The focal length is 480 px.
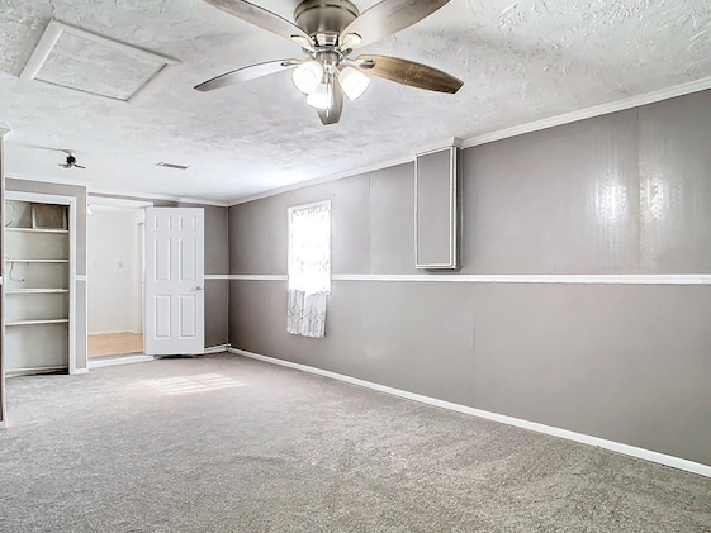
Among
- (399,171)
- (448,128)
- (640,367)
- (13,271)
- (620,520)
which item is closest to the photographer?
(620,520)

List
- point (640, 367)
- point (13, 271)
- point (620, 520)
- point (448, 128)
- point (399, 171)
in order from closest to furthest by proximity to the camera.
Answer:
point (620, 520) → point (640, 367) → point (448, 128) → point (399, 171) → point (13, 271)

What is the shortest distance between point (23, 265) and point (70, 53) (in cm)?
428

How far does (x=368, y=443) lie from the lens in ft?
10.8

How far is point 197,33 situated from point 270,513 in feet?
7.72

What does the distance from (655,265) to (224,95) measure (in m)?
2.96

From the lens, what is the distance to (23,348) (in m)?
5.55

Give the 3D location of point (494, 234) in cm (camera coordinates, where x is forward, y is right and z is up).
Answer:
(394, 114, 26)

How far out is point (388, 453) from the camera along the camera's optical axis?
10.2 ft

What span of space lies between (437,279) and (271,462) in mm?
2206

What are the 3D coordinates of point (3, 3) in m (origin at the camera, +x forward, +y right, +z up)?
(1.99, -1.48, 1.11)

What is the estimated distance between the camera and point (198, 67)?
2.64 metres

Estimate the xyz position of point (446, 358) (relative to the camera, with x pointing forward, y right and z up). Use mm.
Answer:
(4260, 816, -832)

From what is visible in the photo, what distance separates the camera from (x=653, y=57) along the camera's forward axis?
2.59 metres

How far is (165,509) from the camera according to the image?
2333 millimetres

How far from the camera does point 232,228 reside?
734cm

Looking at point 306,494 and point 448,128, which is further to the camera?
point 448,128

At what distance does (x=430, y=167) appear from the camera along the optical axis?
14.0 ft

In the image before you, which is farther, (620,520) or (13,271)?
(13,271)

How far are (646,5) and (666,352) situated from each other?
2038mm

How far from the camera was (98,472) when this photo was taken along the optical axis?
2.77 m

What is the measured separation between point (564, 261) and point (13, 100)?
395cm

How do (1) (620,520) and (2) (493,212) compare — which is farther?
(2) (493,212)
